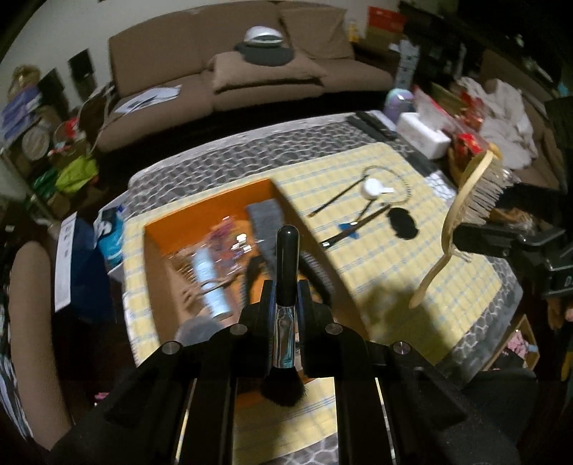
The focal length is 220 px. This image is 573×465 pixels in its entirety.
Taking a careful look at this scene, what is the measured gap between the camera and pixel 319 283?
1.002ft

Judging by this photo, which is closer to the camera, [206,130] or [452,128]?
[452,128]

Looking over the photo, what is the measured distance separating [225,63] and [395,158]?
87.4 cm

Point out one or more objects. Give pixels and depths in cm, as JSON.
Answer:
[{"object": "makeup brush", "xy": [288, 257], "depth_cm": 12.0}, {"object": "cloth", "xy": [393, 272], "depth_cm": 37.0}, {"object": "box", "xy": [206, 213], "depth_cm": 35.4}, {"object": "grey pebble-print cover", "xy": [229, 153], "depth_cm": 55.3}]

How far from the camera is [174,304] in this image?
1.052 feet

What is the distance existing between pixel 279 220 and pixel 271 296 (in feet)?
0.820

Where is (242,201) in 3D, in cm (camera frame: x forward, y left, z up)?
(37.0, 7.2, 5.0)

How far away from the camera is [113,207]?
762 mm

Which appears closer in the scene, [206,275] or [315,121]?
[206,275]

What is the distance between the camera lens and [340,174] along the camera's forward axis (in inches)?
20.11

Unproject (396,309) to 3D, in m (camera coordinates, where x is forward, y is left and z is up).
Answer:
(0.330, -0.194, -0.137)

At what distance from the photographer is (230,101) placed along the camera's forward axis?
2.907ft

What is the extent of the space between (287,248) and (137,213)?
473 millimetres

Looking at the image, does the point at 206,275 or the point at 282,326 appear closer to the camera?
the point at 282,326

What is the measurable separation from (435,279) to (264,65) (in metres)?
1.068

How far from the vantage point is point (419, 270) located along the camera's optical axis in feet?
1.216

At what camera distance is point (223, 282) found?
32.0cm

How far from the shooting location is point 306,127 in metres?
0.632
